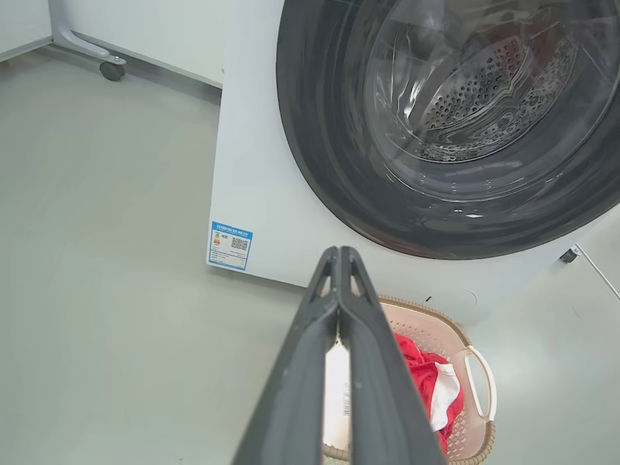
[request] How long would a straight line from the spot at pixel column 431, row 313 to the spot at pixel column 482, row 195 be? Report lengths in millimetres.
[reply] 216
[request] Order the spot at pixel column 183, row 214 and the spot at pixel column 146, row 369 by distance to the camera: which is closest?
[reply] spot at pixel column 146, row 369
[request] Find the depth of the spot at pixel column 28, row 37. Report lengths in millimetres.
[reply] 861
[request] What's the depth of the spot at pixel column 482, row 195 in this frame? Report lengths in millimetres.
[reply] 459
